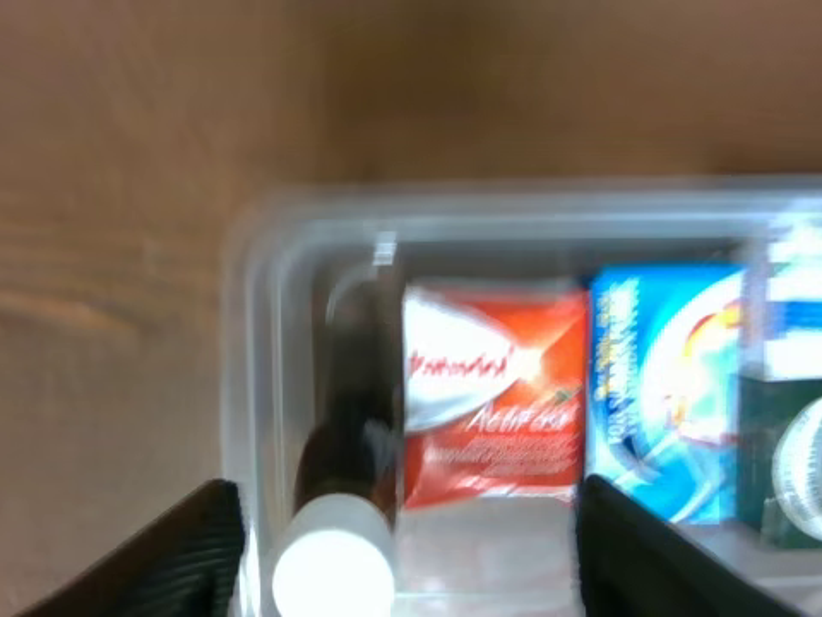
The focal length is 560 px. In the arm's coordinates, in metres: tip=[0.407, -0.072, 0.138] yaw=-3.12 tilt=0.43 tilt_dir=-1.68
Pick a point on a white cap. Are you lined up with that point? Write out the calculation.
White cap: pixel (334, 564)
Going straight down, the gripper lands at: (372, 373)
Offset right in the image ≈ -0.011 m
Offset up in the image ≈ -0.027 m
Image right, in the arm's axes = (cos(yaw), sin(yaw)) = (cos(-3.12), sin(-3.12)) = (-1.000, -0.022)
Image up, in the arm's axes = (-sin(yaw), cos(yaw)) = (0.022, -1.000)
Move = offset right × image right + offset up × image up = -0.011 × (-1.000, -0.022) + (-0.027) × (0.022, -1.000) = (0.010, 0.027) m
New position = tip + move = (0.407, -0.072) + (0.010, 0.027) = (0.417, -0.045) m
Length of the move = √(0.010² + 0.027²) = 0.029 m
Lined up (within 0.02 m)? 0.029 ≥ 0.02, so no
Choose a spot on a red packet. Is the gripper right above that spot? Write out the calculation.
Red packet: pixel (495, 348)
Going straight down, the gripper lands at: (372, 373)
Offset right in the image ≈ 0.044 m
Offset up in the image ≈ 0.016 m
Image right, in the arm's axes = (cos(yaw), sin(yaw)) = (cos(-3.12), sin(-3.12)) = (-1.000, -0.022)
Image up, in the arm's axes = (-sin(yaw), cos(yaw)) = (0.022, -1.000)
Move = offset right × image right + offset up × image up = 0.044 × (-1.000, -0.022) + 0.016 × (0.022, -1.000) = (-0.044, -0.017) m
New position = tip + move = (0.407, -0.072) + (-0.044, -0.017) = (0.363, -0.089) m
Length of the move = √((-0.044)² + (-0.017)²) = 0.047 m
Lined up (within 0.02 m)? 0.047 ≥ 0.02, so no
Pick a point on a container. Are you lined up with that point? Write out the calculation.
Container: pixel (502, 232)
Going straight down, the gripper lands at: (372, 373)
Offset right in the image ≈ 0.057 m
Offset up in the image ≈ 0.063 m
Image right, in the arm's axes = (cos(yaw), sin(yaw)) = (cos(-3.12), sin(-3.12)) = (-1.000, -0.022)
Image up, in the arm's axes = (-sin(yaw), cos(yaw)) = (0.022, -1.000)
Move = offset right × image right + offset up × image up = 0.057 × (-1.000, -0.022) + 0.063 × (0.022, -1.000) = (-0.056, -0.064) m
New position = tip + move = (0.407, -0.072) + (-0.056, -0.064) = (0.351, -0.136) m
Length of the move = √((-0.056)² + (-0.064)²) = 0.085 m
Lined up (within 0.02 m)? 0.085 ≥ 0.02, so no
